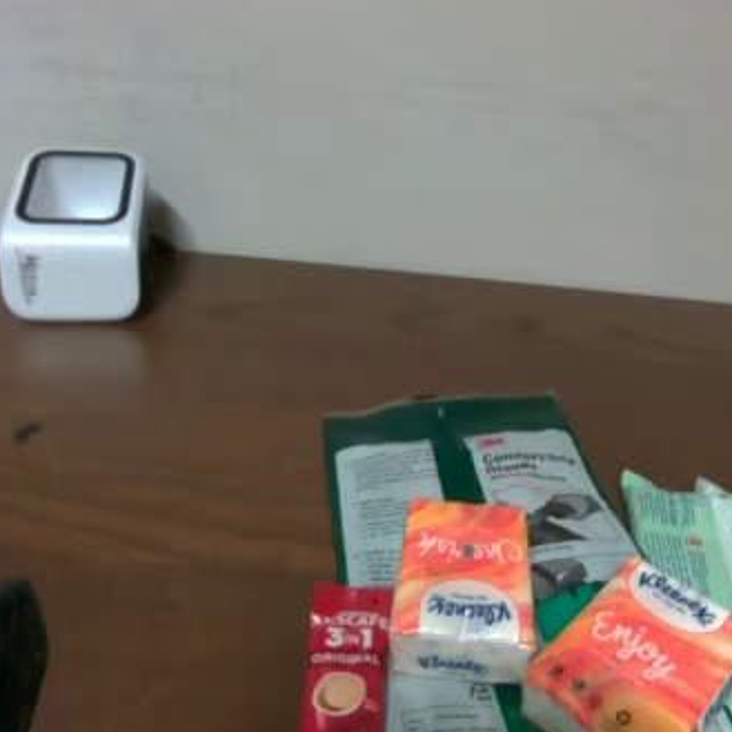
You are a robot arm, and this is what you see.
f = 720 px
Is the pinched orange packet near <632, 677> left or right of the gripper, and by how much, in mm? Should be 78 millimetres to the right.
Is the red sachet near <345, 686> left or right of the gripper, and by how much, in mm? Should be 18 millimetres to the left.
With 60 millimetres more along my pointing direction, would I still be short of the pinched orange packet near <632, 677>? yes
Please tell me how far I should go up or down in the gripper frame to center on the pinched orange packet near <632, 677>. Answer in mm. It's 119 millimetres down in the gripper's frame.
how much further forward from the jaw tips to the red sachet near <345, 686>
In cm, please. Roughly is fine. Close to 11 centimetres.
